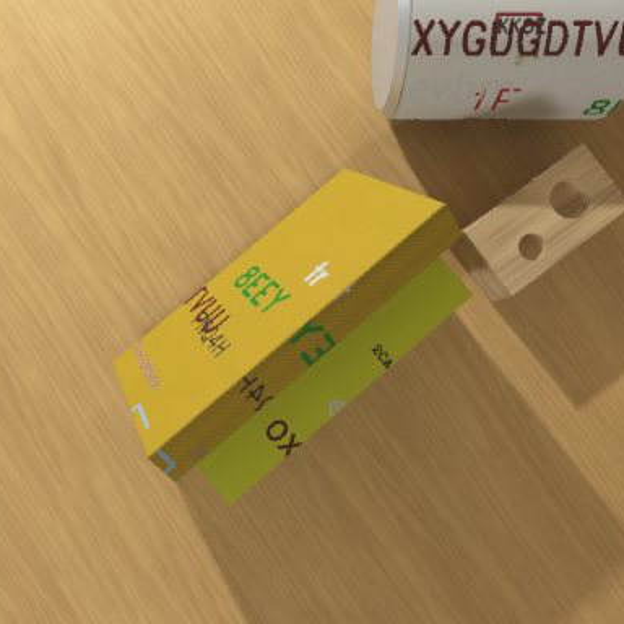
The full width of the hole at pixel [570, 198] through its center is 1.9 cm.
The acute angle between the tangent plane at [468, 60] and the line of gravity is 49 deg.
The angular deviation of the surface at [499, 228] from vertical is 90 deg.
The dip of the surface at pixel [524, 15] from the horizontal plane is 13 deg.
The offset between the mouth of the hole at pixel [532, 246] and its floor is 0.7 cm.
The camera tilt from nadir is 6 deg.
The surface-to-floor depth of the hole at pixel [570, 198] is 0.6 cm.
